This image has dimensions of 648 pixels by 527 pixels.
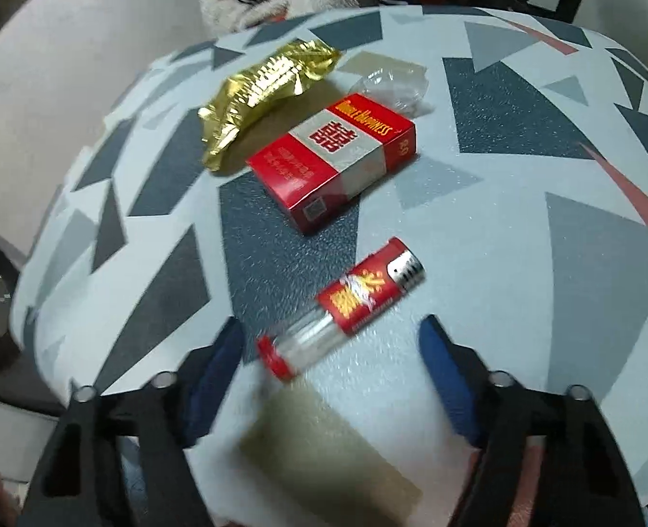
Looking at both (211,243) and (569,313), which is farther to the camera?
(211,243)

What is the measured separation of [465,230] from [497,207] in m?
0.026

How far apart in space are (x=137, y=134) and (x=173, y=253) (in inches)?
9.14

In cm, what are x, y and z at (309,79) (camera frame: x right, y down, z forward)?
(-1.1, -12.9, 18.0)

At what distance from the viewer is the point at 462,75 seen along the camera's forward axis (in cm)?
19.6

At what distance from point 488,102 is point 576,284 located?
150 mm

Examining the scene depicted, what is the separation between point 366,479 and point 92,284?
9.74 inches

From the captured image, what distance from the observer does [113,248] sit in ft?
0.681

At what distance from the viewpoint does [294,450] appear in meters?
0.114

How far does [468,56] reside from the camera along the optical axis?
0.210 metres

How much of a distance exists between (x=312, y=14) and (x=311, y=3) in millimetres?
139

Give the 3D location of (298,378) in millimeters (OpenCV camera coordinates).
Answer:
(-12, 53, 129)

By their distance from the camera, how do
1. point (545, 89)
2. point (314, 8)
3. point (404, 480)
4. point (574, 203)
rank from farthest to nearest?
point (314, 8)
point (545, 89)
point (574, 203)
point (404, 480)

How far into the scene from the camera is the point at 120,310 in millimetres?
176

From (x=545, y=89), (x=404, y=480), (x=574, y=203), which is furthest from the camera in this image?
(x=545, y=89)

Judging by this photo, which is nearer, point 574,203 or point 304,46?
point 574,203

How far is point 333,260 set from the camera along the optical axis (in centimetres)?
15.1

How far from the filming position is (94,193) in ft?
0.868

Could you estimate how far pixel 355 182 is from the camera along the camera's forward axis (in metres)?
0.155

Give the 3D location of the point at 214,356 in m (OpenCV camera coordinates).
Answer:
(-0.037, 0.032, 0.093)

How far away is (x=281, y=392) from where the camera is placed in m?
0.128

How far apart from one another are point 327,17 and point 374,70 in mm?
225

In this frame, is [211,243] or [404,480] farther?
[211,243]
